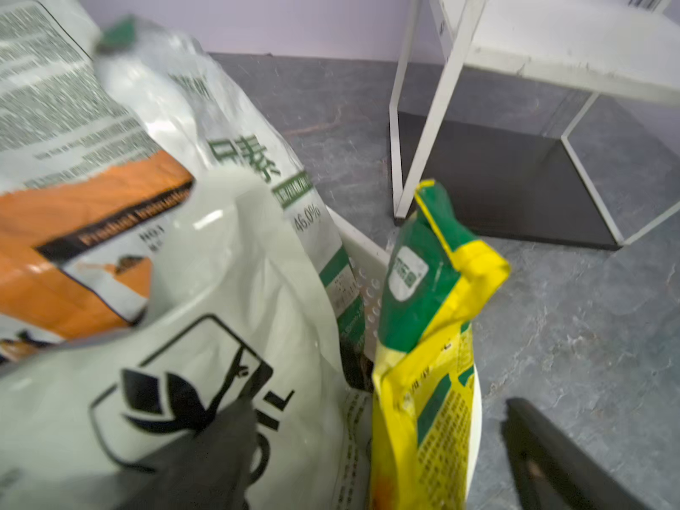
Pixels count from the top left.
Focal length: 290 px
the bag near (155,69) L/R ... Left.
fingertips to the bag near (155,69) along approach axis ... 0.051 m.
